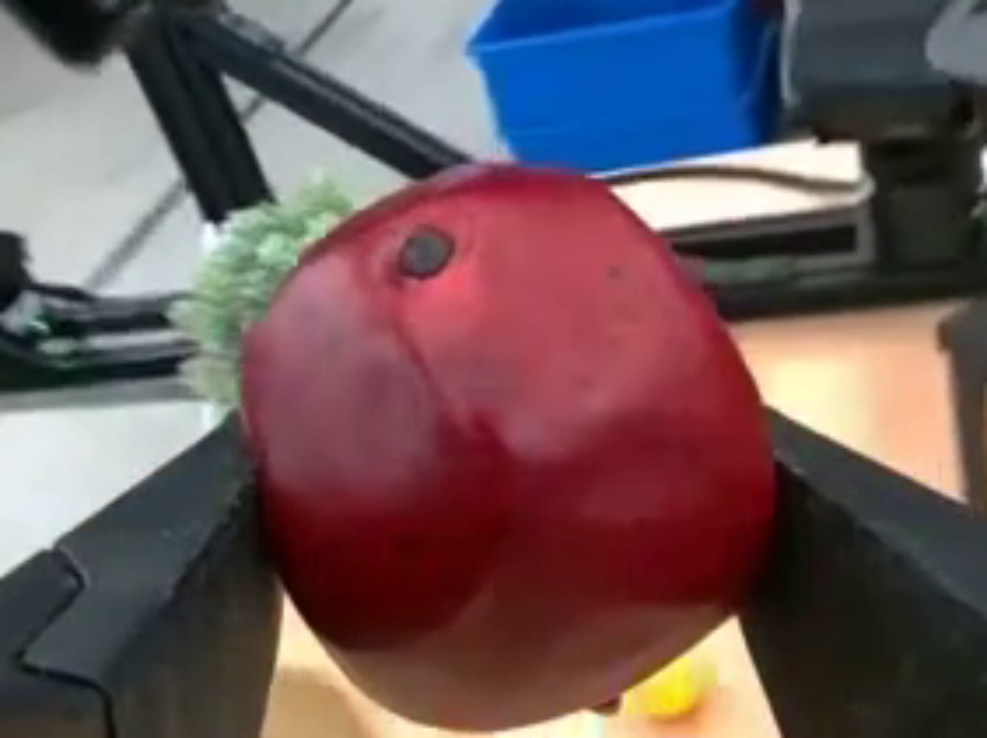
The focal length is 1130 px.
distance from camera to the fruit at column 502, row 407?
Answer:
~3.1 inches
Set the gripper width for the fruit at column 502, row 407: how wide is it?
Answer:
~1.5 inches
